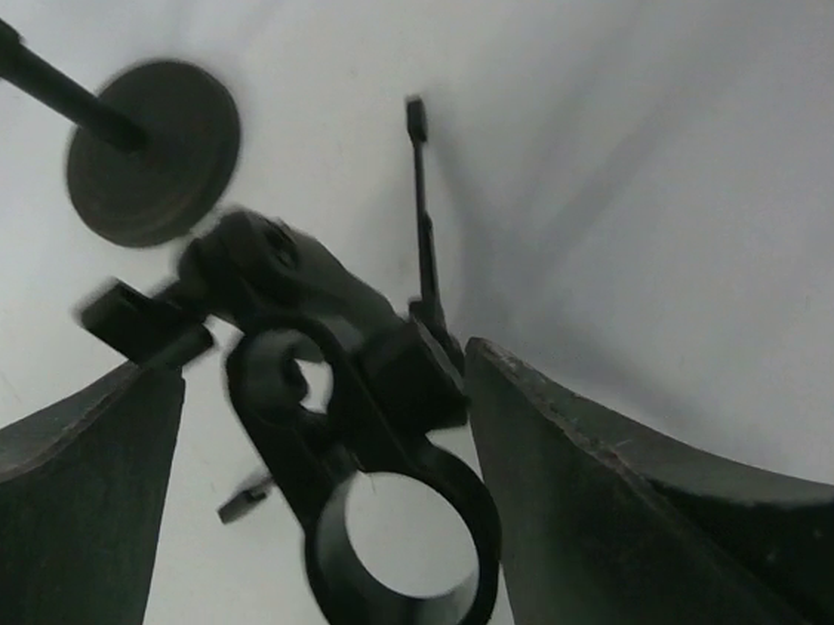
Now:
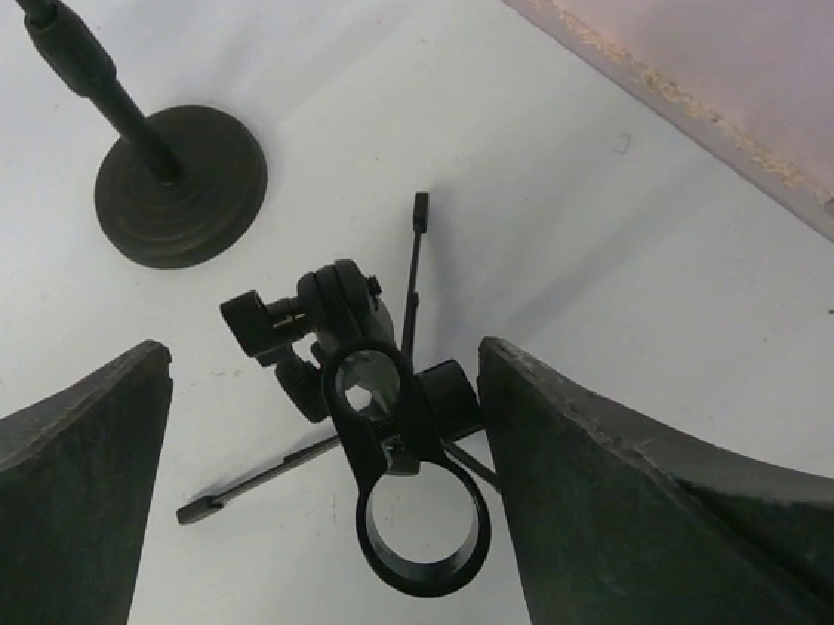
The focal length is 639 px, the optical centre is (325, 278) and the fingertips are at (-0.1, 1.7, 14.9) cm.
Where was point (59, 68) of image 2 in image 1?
out of view
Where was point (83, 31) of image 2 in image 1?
out of view
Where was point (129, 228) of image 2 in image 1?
[104, 212]
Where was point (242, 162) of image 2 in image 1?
[207, 113]
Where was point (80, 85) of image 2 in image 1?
out of view
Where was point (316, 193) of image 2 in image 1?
[295, 127]
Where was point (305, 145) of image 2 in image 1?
[275, 76]
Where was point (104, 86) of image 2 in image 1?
[15, 63]
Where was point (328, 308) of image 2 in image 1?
[213, 283]
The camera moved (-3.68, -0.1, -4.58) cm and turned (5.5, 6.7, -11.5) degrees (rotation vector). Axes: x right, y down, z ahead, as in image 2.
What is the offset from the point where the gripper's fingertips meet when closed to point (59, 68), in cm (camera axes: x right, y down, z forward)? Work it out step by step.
Same point in image 1: out of view, so can't triangulate
Estimated depth ≈ 28.2 cm
Right of the camera = (x - centre x) × depth / focal length = (59 - 325) × 28.2 / 639 = -11.7 cm
Down from the camera = (y - centre y) × depth / focal length = (68 - 278) × 28.2 / 639 = -9.3 cm
Offset = (right, down, depth) - fingertips = (-11.7, -9.3, 28.2) - (-0.1, 1.7, 14.9) = (-11.6, -11.0, 13.3) cm
Between the fingers? no
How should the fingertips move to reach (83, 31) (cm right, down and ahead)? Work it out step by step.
Same point in image 1: out of view, so can't triangulate
Estimated depth ≈ 27.8 cm
Right of the camera = (x - centre x) × depth / focal length = (83 - 325) × 27.8 / 639 = -10.5 cm
Down from the camera = (y - centre y) × depth / focal length = (31 - 278) × 27.8 / 639 = -10.7 cm
Offset = (right, down, depth) - fingertips = (-10.5, -10.7, 27.8) - (-0.1, 1.7, 14.9) = (-10.4, -12.4, 12.9) cm
Between the fingers? no
